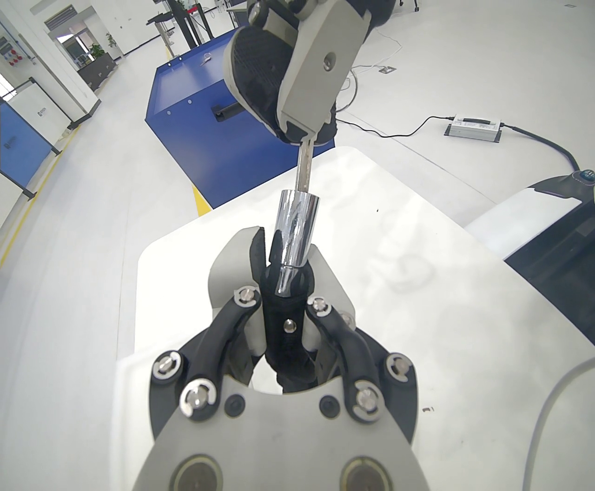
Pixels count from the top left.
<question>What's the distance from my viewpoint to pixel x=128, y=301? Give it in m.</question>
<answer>Its depth is about 1.31 m.</answer>
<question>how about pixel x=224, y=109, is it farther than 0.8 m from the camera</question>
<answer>no</answer>
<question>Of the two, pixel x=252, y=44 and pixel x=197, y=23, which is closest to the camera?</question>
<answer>Should be pixel x=252, y=44.</answer>
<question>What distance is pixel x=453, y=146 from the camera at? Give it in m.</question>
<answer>About 1.27 m.</answer>
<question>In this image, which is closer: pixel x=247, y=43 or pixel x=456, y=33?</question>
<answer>Pixel x=247, y=43, I think.</answer>
